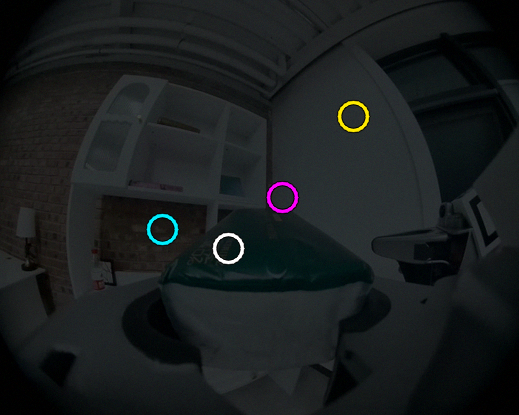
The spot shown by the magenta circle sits 112.8 cm from the camera.
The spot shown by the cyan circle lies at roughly 70.1 cm from the camera.
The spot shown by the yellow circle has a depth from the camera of 65.5 cm.
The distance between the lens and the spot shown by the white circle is 7.6 cm.
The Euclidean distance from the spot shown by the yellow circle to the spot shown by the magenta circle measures 85.4 cm.
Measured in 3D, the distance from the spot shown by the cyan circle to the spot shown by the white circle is 87.2 cm.
